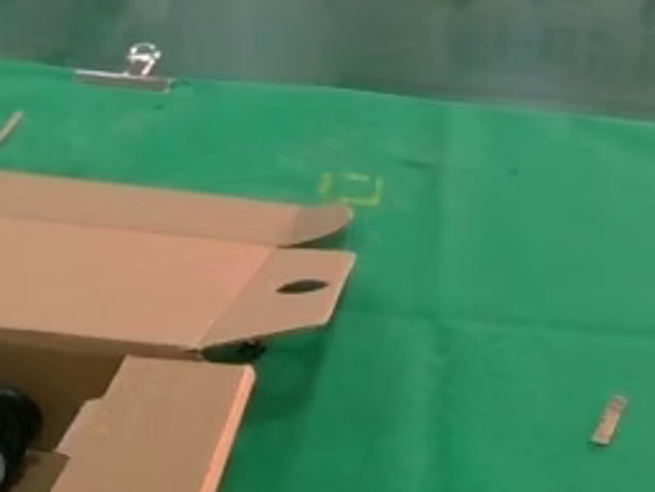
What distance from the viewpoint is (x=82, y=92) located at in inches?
29.13

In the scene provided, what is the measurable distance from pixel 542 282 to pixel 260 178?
7.77 inches

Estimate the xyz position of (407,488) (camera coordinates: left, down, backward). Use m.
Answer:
(-0.033, 0.097, -0.418)

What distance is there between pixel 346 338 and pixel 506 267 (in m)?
0.11

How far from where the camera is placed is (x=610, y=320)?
51.7 centimetres

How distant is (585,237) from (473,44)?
2.38m

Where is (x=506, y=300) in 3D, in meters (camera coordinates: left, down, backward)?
(-0.095, 0.028, -0.530)

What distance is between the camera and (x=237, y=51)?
9.151ft

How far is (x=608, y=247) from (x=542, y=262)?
0.05m

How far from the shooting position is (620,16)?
3.09 m

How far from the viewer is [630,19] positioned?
3075 millimetres

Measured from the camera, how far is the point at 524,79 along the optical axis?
8.814ft

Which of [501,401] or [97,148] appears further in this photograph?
[97,148]

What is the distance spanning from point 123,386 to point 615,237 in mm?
322

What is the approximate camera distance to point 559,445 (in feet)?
1.44

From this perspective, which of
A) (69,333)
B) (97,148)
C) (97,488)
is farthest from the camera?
(97,148)

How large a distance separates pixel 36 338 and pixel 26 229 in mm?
157

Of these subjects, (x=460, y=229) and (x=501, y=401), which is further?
(x=460, y=229)

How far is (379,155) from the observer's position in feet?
2.19

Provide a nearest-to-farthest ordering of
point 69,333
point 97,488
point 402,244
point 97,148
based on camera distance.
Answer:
point 97,488 < point 69,333 < point 402,244 < point 97,148

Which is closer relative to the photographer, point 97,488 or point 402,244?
point 97,488

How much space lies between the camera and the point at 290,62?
2.73 m

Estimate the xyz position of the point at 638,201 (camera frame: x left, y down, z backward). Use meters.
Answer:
(-0.197, -0.028, -0.620)
